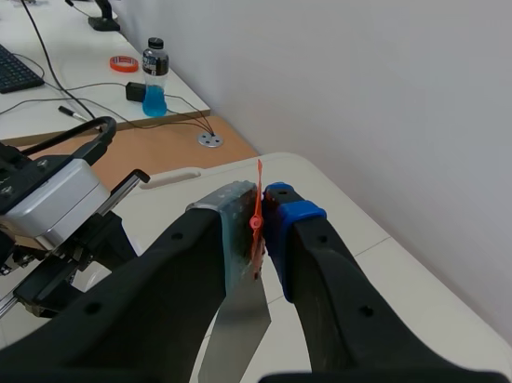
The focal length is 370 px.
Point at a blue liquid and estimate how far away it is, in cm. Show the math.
Pixel: (154, 104)
Edge pixels: (154, 85), (154, 116)
Apparent size = 116 - 85 = 31 px
Physical size ~ 8.9 cm
Distance from the camera = focal length * physical size / apparent size = 370 * 8.9 / 31 = 106.2 cm
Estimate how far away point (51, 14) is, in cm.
140.3
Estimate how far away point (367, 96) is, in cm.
74.4
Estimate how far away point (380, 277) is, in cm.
56.3
